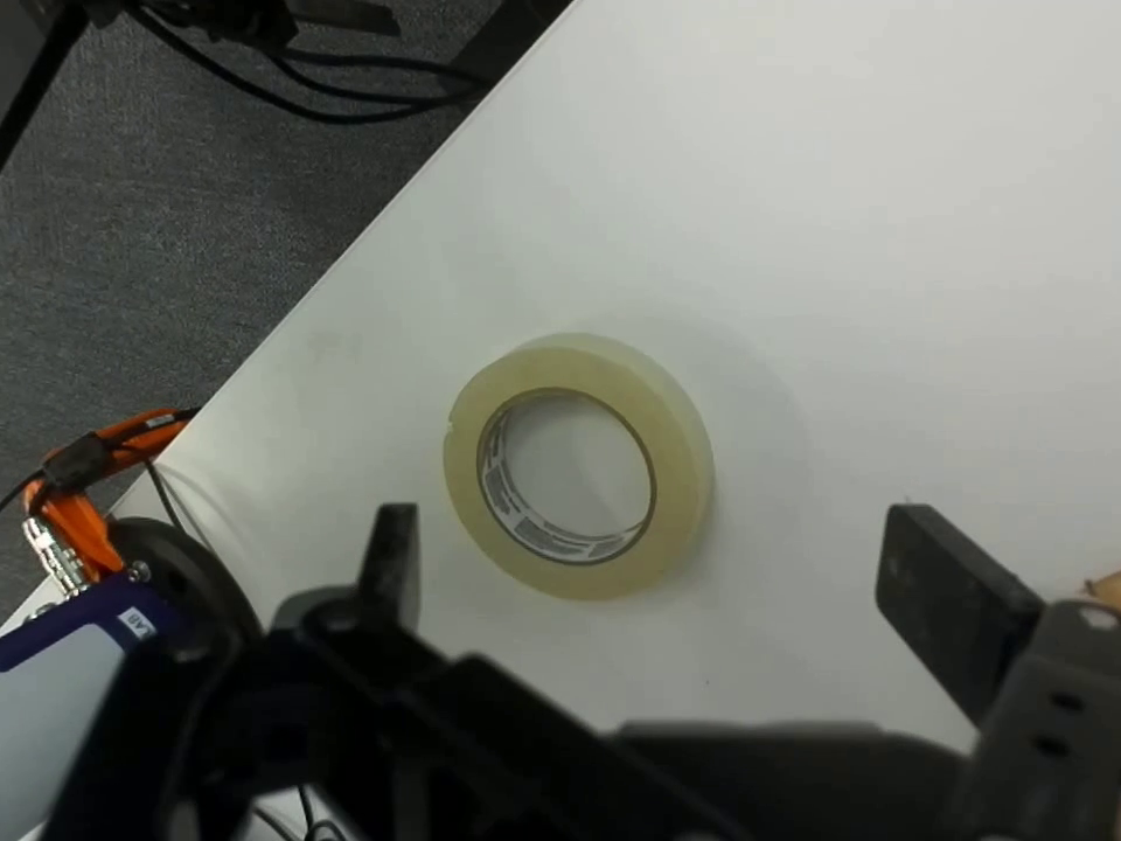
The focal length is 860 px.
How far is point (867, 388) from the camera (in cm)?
31.6
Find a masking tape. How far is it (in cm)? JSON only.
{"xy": [564, 369], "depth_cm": 36.0}
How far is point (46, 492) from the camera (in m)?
0.521
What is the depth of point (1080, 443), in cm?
29.0
